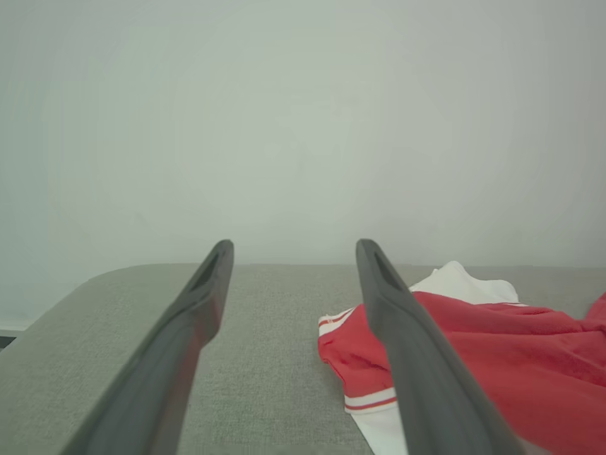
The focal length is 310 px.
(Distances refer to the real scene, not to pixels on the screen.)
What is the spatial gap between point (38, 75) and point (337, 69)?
1.734 ft

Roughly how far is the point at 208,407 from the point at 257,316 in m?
0.11

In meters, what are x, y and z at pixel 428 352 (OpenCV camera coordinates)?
(0.027, 0.027, 0.067)

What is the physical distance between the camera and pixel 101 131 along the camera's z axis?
1.746 ft

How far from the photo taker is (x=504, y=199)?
1.941ft

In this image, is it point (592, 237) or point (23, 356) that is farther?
point (592, 237)

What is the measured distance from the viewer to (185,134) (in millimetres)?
537

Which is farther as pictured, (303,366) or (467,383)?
(303,366)

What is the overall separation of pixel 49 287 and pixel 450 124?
885 millimetres

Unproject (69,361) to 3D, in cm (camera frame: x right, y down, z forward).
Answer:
(-22.3, 12.8, 27.8)

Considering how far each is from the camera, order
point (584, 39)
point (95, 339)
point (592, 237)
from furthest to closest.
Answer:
point (592, 237)
point (584, 39)
point (95, 339)

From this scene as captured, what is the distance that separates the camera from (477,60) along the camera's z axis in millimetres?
509

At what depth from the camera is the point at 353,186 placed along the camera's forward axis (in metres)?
0.58

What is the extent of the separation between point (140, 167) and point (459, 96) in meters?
0.59

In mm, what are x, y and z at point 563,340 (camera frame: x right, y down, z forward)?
(210, 91, 248)

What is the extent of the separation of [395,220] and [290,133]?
0.26 metres

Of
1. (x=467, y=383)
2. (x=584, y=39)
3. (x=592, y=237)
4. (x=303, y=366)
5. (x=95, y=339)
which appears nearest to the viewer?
(x=467, y=383)

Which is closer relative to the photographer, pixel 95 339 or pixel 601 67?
pixel 95 339

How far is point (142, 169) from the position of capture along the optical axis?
0.56 m

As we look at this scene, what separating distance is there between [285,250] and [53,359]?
40.3 cm

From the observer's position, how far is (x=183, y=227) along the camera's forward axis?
59.7cm

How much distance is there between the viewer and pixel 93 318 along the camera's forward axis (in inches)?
13.38

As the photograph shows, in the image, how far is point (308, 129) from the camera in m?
0.54
